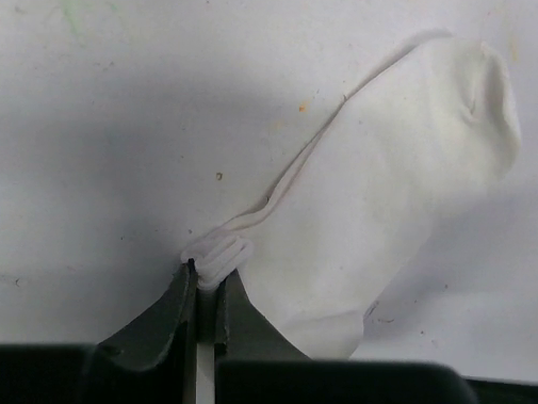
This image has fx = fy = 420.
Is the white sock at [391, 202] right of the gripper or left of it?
Right.
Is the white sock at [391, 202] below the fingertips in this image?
No.
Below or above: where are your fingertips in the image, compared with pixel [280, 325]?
Above.
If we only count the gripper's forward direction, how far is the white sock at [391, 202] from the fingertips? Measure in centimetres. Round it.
~6 cm.
